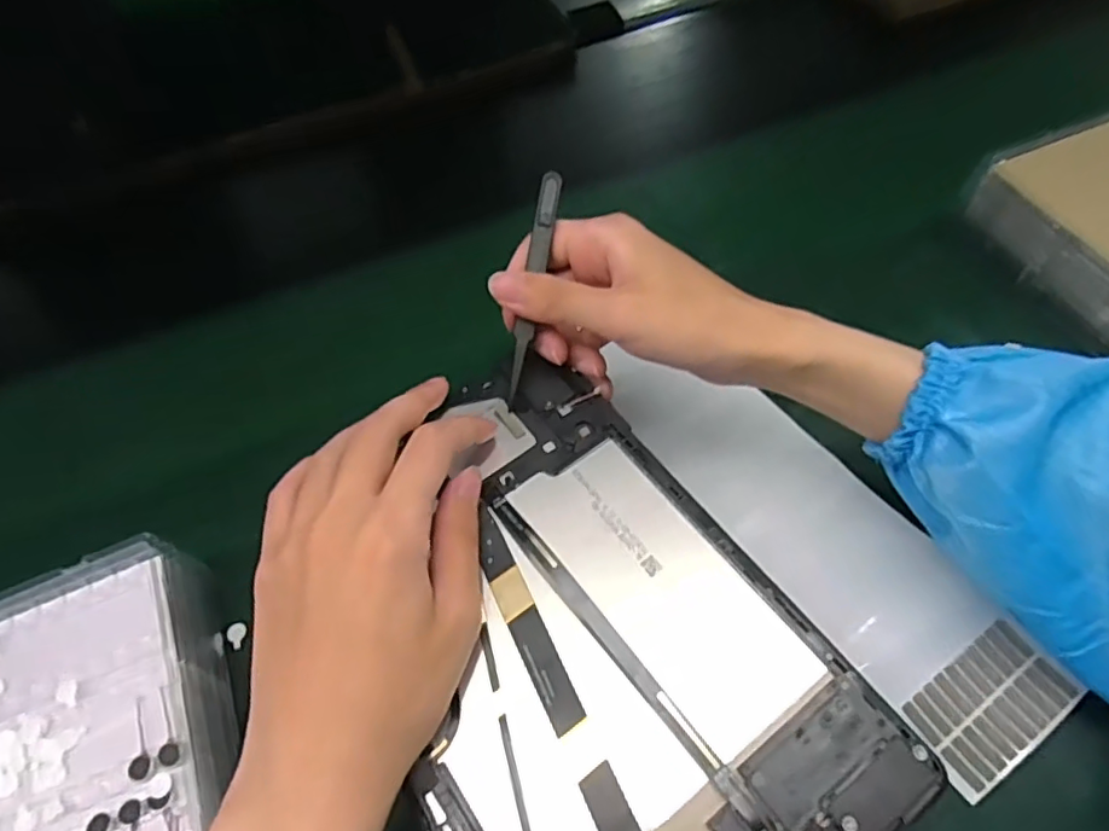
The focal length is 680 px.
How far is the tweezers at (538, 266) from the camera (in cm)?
32.5
